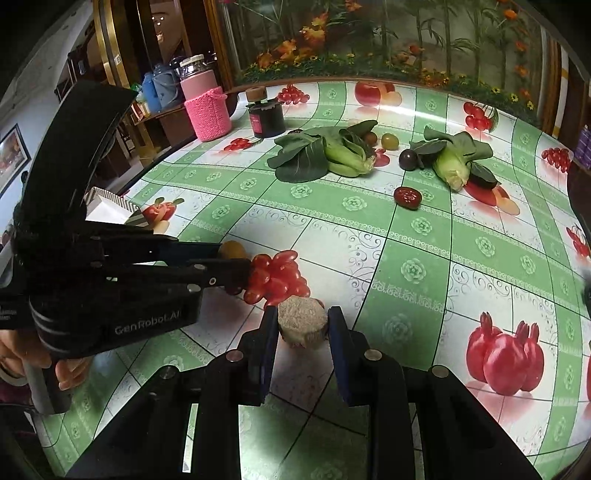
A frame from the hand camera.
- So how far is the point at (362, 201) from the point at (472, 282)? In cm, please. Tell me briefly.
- Best guess: 12.6 cm.
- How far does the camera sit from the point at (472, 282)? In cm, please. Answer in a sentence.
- Its depth is about 14.2 cm.
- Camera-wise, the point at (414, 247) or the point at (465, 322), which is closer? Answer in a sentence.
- The point at (465, 322) is closest.
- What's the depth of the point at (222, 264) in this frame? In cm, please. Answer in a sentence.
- I'd say 14.2 cm.
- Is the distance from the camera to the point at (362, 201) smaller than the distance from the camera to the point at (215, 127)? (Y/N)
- Y
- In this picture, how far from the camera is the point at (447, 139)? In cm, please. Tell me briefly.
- Close to 21.5 cm.
